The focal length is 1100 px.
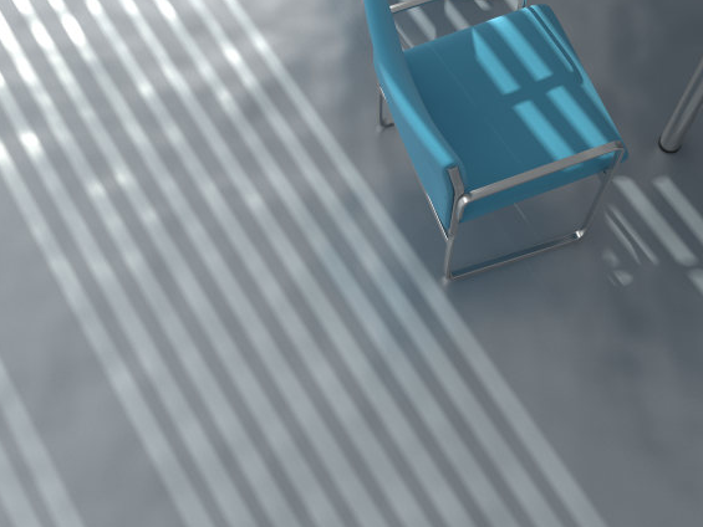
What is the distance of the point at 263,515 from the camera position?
2.72 metres

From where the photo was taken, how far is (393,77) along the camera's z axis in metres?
2.36

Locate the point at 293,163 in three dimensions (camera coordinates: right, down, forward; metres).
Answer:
(-0.16, -0.28, 3.06)

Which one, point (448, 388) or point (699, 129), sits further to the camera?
point (699, 129)

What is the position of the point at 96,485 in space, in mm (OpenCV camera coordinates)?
(-626, 543, 2751)

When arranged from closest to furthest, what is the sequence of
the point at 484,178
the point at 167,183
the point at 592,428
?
the point at 484,178
the point at 592,428
the point at 167,183

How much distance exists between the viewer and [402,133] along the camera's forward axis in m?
2.65

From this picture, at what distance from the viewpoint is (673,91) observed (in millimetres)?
3131

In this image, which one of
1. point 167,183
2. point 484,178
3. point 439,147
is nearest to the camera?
point 439,147

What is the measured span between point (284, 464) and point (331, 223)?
0.66 meters

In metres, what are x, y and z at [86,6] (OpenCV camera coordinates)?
(-0.80, -0.77, 3.26)

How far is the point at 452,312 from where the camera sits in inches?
114

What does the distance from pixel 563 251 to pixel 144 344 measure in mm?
1130

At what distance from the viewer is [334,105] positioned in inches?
123

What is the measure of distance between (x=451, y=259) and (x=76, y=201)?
1048 mm

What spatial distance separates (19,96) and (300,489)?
139cm

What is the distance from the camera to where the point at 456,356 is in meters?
2.86

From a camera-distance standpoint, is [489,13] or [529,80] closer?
[529,80]

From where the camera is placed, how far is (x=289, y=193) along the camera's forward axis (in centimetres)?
303

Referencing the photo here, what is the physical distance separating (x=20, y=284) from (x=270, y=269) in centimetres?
67

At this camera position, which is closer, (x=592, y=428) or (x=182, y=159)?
(x=592, y=428)

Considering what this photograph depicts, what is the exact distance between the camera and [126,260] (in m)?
2.96

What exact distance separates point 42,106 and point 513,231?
1380mm
